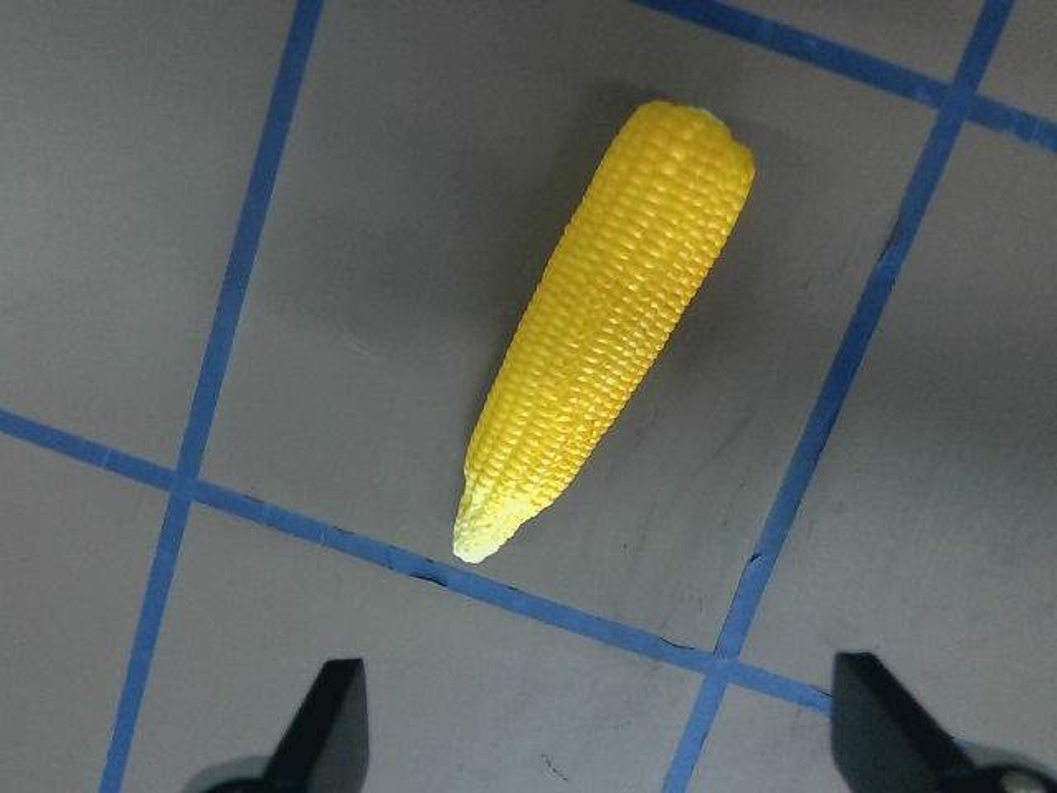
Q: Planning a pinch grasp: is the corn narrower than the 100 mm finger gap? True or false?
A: true
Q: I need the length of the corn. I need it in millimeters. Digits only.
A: 178
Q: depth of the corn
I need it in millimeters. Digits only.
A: 248
